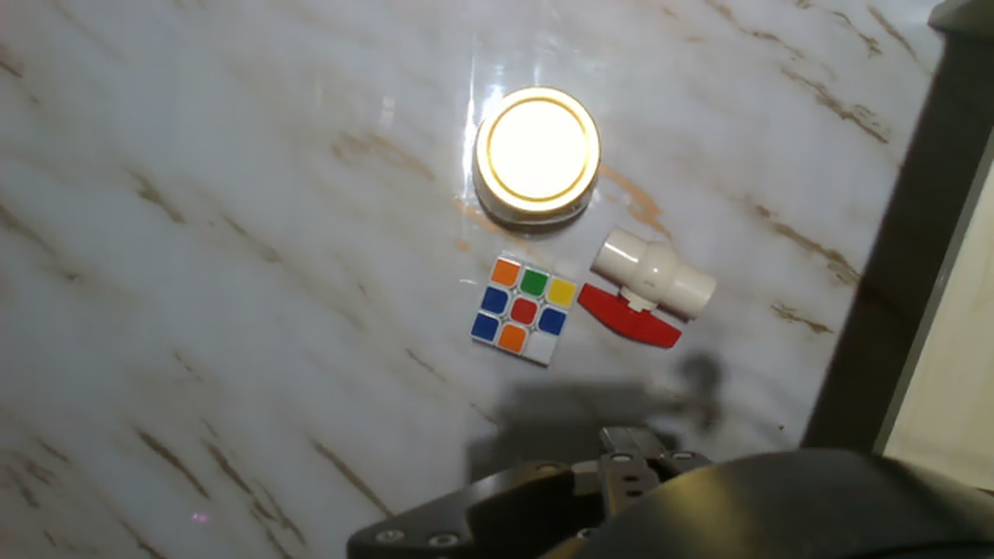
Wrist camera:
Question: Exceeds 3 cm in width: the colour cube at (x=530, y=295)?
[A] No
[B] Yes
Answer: B

